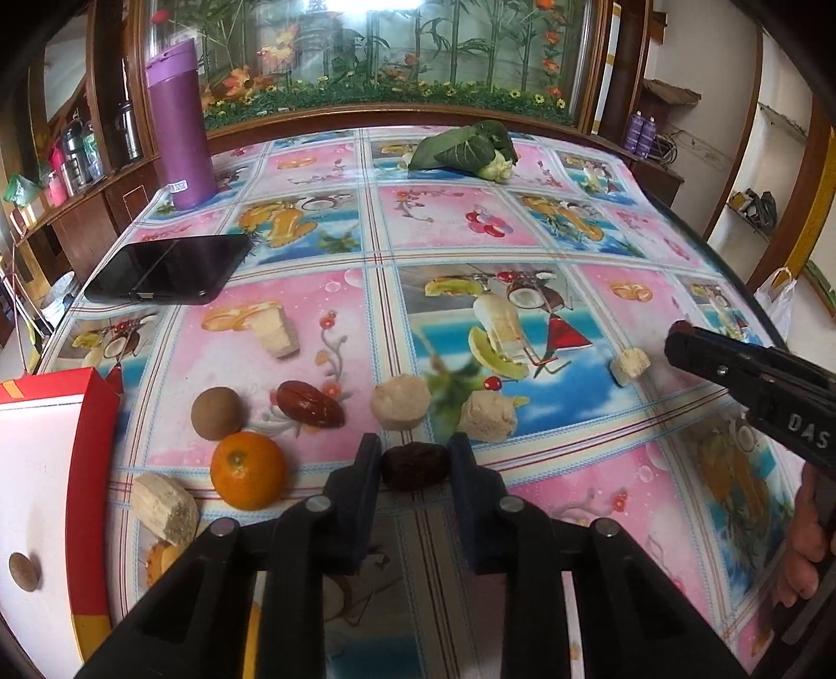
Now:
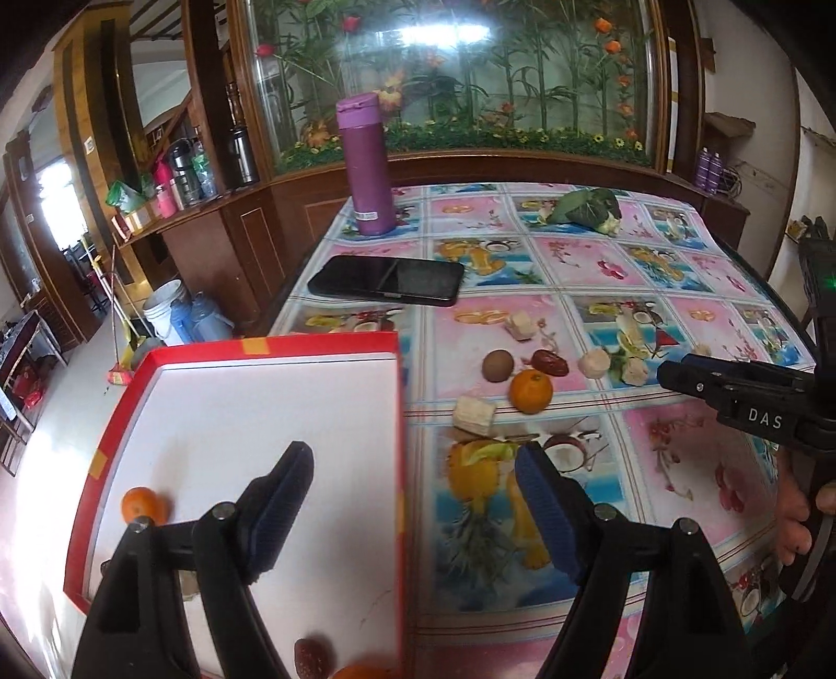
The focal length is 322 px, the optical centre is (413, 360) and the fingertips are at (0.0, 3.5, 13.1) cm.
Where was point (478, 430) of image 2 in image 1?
[163, 534]
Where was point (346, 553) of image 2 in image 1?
out of view
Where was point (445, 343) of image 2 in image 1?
[178, 369]
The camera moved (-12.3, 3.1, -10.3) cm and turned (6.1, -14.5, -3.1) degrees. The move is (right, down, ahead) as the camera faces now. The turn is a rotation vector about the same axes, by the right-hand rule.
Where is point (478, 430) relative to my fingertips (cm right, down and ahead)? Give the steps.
In image 1: (163, 534)
Lens distortion: too large to triangulate
Depth ≈ 20.3 cm
Right of the camera ≈ 4.2 cm
Down from the camera ≈ 4.6 cm
Offset = (right, down, depth) − fingertips = (4.2, 4.6, 20.3) − (0.0, 3.5, 13.1) = (4.2, 1.1, 7.2) cm
Between the fingers? no
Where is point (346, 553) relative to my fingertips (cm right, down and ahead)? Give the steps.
In image 1: out of view, so can't triangulate
Depth ≈ 15.6 cm
Right of the camera ≈ -3.8 cm
Down from the camera ≈ 11.0 cm
Offset = (right, down, depth) − fingertips = (-3.8, 11.0, 15.6) − (0.0, 3.5, 13.1) = (-3.8, 7.5, 2.5) cm
Between the fingers? no
